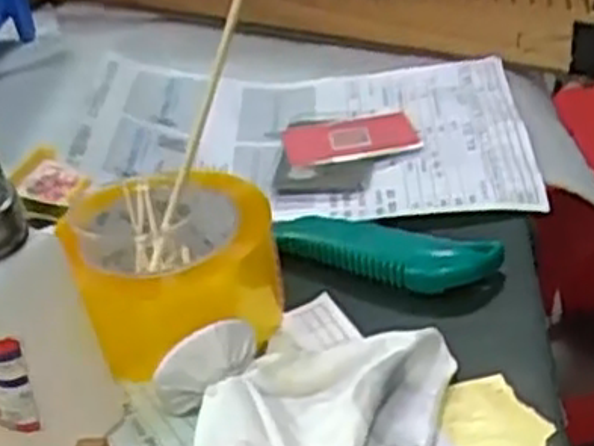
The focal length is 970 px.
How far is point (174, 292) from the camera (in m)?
0.454
